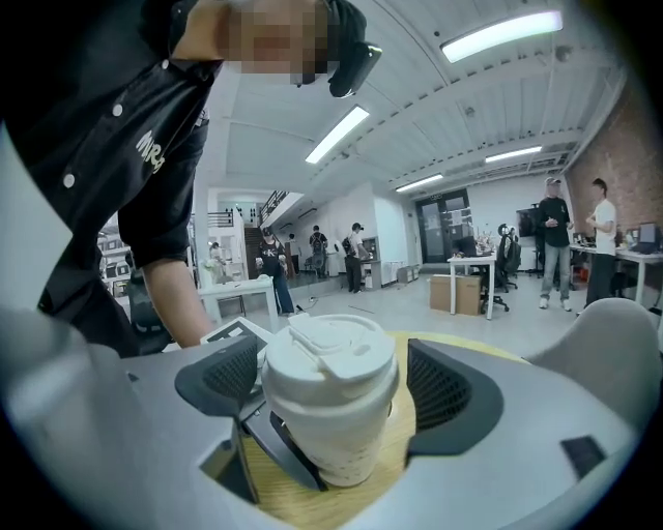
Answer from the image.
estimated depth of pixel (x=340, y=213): 4.71 meters
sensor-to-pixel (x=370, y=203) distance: 3.87 meters
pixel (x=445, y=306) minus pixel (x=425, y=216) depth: -2.84 meters
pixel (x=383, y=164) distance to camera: 3.14 meters
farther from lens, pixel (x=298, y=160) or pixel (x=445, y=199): pixel (x=445, y=199)
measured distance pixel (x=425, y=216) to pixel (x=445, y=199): 0.91 meters
